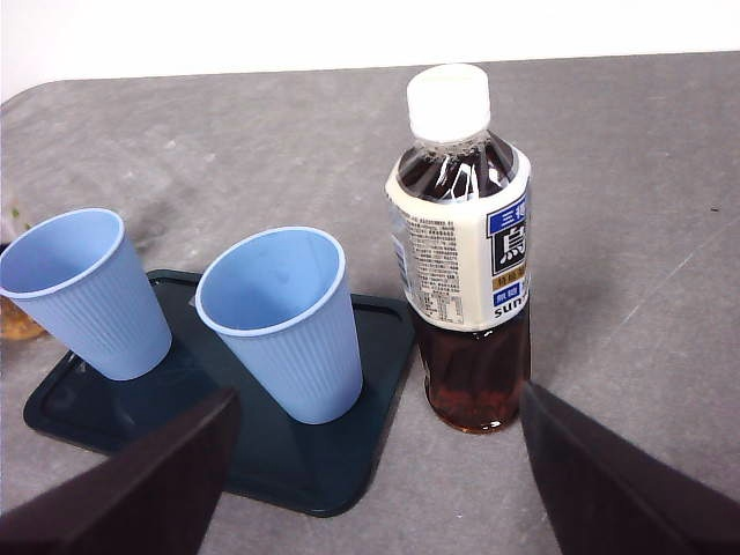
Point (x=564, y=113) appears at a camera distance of 0.541 metres.
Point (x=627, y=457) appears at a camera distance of 0.086 metres.
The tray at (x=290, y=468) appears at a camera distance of 0.312 metres.
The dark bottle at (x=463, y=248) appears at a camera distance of 0.209 metres.
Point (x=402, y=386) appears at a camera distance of 0.345 metres.
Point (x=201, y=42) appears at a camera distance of 0.742 metres.
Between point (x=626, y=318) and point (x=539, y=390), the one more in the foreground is point (x=539, y=390).
